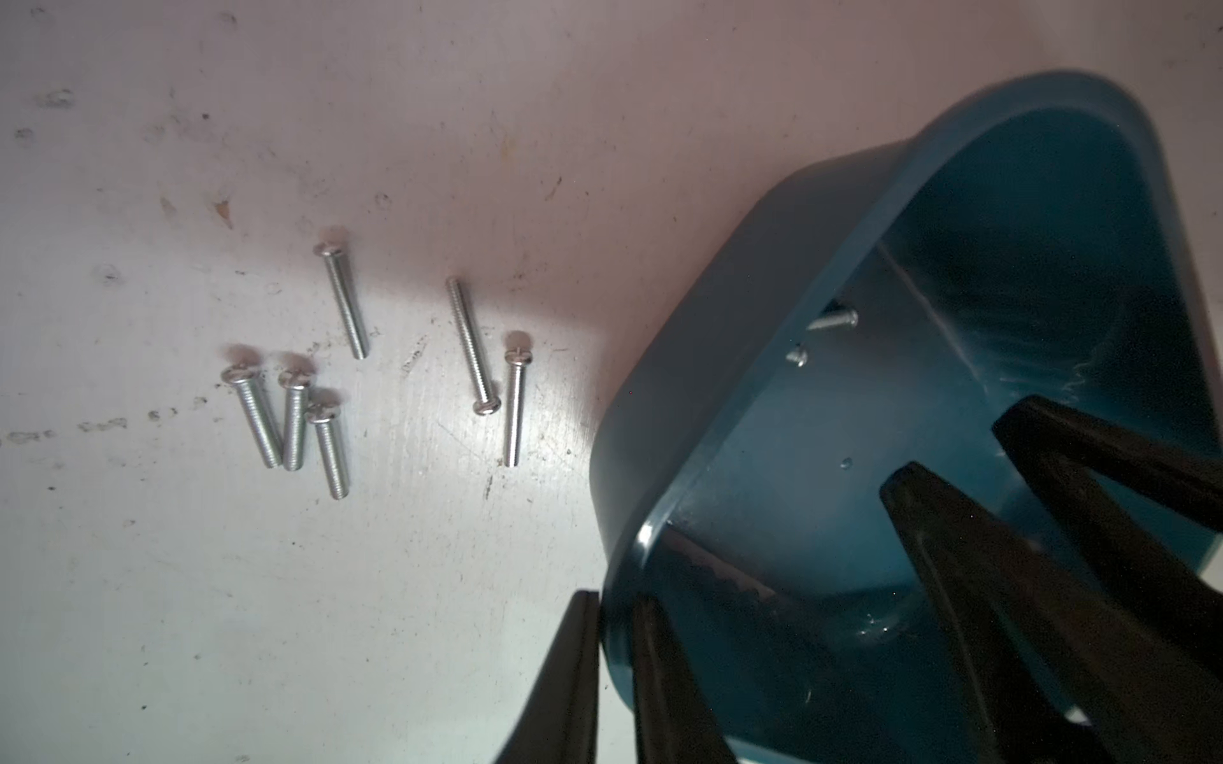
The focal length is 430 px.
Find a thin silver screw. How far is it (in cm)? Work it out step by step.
Position in the image: (239, 377)
Opposite edges: (235, 366), (280, 455)
Span in the image = √((280 - 235)² + (455 - 366)²) = 100 px
Physical span ≈ 3.1 cm
Depth = focal length · physical span / span in the image = 430 · 3.1 / 100 = 13.3 cm
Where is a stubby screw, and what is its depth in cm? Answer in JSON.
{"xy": [320, 415], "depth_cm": 13.4}
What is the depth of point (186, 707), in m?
0.17
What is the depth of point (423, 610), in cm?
18.0
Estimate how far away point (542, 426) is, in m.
0.16
